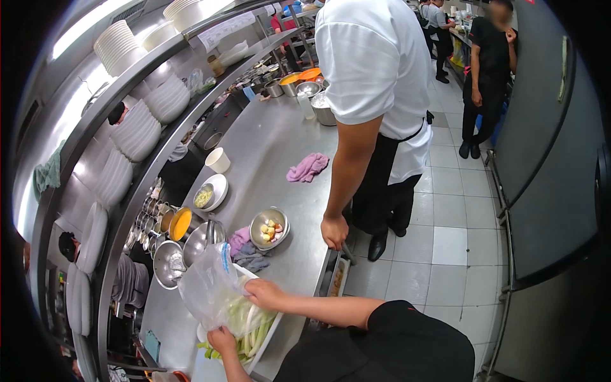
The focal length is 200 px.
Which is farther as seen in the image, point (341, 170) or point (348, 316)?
point (341, 170)

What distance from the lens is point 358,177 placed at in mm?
517

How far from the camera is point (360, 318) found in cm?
38.0

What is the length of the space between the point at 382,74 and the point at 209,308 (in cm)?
65.7

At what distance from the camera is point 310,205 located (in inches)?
30.70

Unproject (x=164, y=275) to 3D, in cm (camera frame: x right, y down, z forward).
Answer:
(-77.7, 42.8, 73.3)

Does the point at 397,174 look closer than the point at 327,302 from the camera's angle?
No

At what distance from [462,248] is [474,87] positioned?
1.251 metres

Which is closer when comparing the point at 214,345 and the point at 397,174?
the point at 214,345

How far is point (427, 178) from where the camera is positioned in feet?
5.570

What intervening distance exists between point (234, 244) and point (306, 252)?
1.049ft

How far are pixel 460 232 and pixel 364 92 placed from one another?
5.203 feet

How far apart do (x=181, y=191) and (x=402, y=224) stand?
7.514 ft

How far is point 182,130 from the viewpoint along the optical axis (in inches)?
18.68

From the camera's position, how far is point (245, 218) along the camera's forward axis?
859 millimetres

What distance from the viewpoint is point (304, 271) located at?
2.084ft

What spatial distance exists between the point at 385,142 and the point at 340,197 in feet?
0.700

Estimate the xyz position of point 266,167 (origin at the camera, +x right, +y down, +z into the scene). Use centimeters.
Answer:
(-25.1, -13.7, 102.5)

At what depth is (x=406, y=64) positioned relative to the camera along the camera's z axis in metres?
0.289

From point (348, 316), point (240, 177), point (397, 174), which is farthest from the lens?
point (240, 177)

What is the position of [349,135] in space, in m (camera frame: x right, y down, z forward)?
(0.078, -0.126, 0.409)

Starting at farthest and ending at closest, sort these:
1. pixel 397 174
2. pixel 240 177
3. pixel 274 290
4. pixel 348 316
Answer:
pixel 240 177 > pixel 397 174 > pixel 274 290 > pixel 348 316

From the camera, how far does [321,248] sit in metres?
0.663
